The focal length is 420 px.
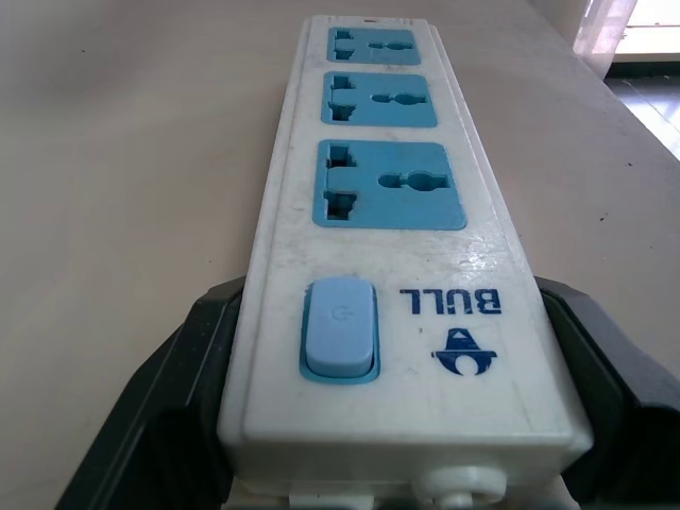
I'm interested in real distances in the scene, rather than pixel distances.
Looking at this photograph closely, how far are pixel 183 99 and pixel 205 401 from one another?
16.1cm

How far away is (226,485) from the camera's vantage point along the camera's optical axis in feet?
0.219

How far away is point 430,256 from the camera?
82 millimetres

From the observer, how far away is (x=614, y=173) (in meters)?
0.158

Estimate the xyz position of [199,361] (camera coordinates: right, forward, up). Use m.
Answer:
(-0.022, 0.065, -0.016)

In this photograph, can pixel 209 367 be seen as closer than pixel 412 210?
Yes

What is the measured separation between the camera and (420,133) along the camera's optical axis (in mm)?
114

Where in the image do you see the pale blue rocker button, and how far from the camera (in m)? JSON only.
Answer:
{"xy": [340, 330], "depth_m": 0.068}

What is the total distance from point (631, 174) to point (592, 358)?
12.7cm

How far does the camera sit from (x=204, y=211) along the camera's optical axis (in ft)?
0.450

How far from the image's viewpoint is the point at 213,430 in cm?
6.2

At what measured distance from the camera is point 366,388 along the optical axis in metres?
0.064

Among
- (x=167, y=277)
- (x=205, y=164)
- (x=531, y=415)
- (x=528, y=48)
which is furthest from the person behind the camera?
(x=528, y=48)

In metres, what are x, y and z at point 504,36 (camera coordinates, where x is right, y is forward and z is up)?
(0.095, 0.241, 0.129)

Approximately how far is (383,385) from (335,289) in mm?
18

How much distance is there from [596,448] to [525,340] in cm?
1.8

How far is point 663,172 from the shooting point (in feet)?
0.520

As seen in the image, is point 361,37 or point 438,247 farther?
point 361,37
